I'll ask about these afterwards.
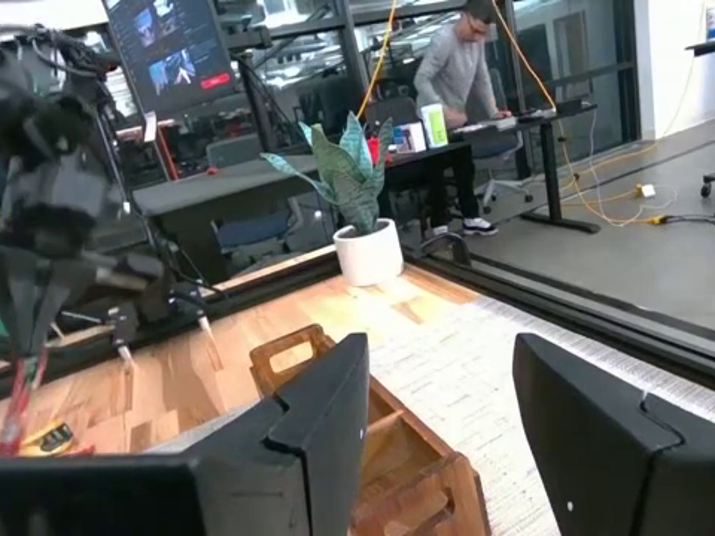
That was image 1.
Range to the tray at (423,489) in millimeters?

240 millimeters

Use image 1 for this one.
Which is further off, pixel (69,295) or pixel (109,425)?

Pixel (109,425)

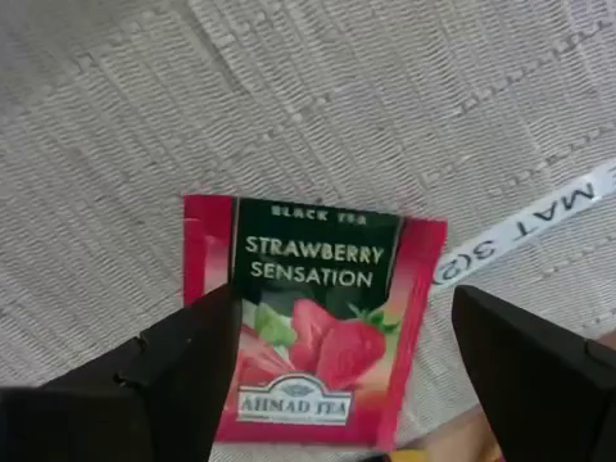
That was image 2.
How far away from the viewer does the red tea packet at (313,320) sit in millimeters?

118 millimeters

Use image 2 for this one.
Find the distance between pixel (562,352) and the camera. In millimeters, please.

69 millimeters

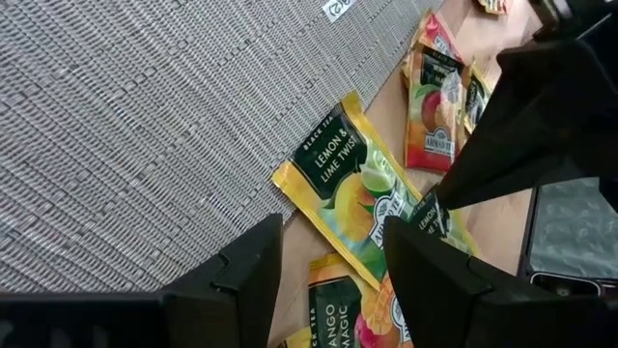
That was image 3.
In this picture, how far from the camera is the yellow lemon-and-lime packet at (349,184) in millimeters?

149 millimeters

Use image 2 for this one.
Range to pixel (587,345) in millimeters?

71 millimeters

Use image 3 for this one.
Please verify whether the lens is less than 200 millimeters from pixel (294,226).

Yes

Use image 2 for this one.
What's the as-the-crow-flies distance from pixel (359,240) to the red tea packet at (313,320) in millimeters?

27 millimeters

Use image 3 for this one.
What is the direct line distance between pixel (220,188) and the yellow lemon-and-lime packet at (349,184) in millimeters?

62 millimeters

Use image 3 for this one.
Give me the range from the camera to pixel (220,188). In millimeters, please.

113 millimeters

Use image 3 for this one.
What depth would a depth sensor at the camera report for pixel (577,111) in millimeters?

118 millimeters

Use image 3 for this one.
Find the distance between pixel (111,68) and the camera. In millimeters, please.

95 millimeters

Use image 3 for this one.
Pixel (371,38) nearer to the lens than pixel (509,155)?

No

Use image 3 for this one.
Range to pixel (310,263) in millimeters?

134 millimeters

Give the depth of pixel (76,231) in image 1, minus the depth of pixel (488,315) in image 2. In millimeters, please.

332 millimeters

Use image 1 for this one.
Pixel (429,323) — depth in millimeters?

547 millimeters

